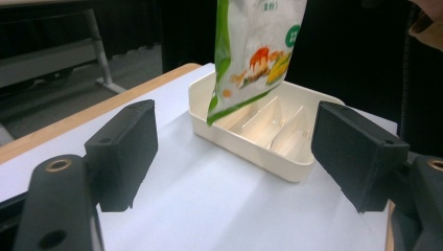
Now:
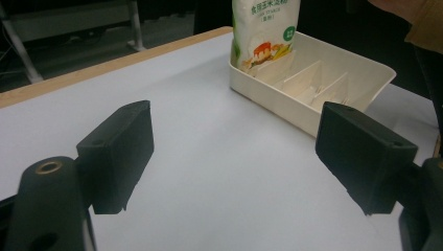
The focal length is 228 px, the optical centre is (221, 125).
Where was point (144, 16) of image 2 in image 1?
[112, 52]
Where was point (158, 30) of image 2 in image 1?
[127, 64]
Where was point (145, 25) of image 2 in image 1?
[113, 61]
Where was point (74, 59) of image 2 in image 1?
[40, 103]
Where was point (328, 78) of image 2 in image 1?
[288, 112]
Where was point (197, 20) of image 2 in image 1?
[165, 51]
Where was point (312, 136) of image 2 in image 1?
[279, 174]
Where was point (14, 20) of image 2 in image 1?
out of view
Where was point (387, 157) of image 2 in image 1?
on the gripper
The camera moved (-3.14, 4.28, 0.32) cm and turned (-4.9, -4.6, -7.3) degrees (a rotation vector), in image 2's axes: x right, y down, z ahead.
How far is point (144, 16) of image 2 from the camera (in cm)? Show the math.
Match in image 1: (112, 52)
Lens distortion: small
Without the rotation = (112, 52) rotated by (4.9, 4.6, 7.3) degrees = (142, 20)
Parallax in y = 20 − 16 = 4 px, too small to triangulate
Depth by eye ≈ 229.6 cm
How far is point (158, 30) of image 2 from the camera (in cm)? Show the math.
Match in image 1: (127, 64)
Lens distortion: small
Without the rotation = (127, 64) rotated by (4.9, 4.6, 7.3) degrees = (155, 34)
Parallax in y = 34 − 30 = 4 px, too small to triangulate
Depth by eye ≈ 224.3 cm
